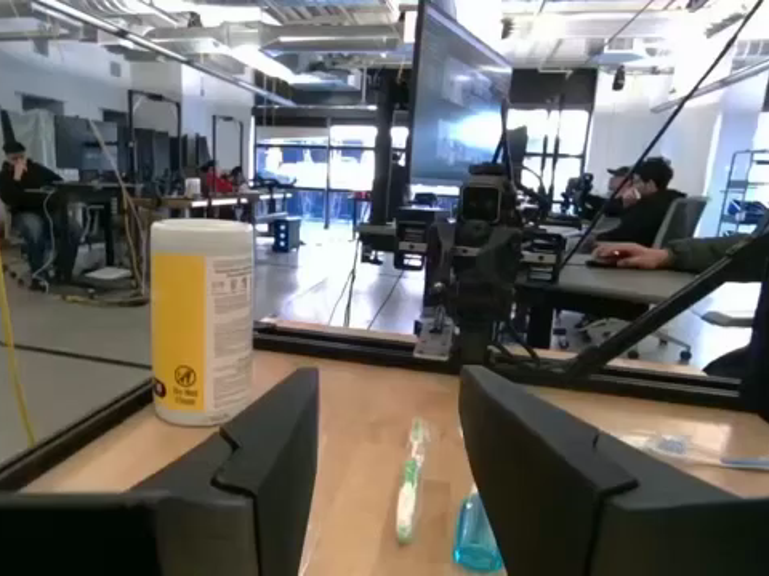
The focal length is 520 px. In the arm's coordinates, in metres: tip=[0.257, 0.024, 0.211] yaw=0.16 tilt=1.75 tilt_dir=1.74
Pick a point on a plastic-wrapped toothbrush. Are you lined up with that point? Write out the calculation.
Plastic-wrapped toothbrush: at (407, 504)
Spot straight below the gripper: below the picture
Gap right in the picture ≈ 0.053 m
Gap up in the picture ≈ 0.281 m
Picture right, in the arm's axes = (cos(yaw), sin(yaw)) = (cos(0.16), sin(0.16)) = (0.987, 0.159)
Picture up, in the arm's axes = (-sin(yaw), cos(yaw)) = (-0.159, 0.987)
Move = gap right * picture right + gap up * picture up = 0.053 * (0.987, 0.159) + 0.281 * (-0.159, 0.987) = (0.008, 0.286) m
New position = tip + move = (0.257, 0.024) + (0.008, 0.286) = (0.265, 0.310) m
Length of the move = sqrt(0.008^2 + 0.286^2) = 0.286 m
Lined up (within 0.02 m)? 0.286 >= 0.02, so no
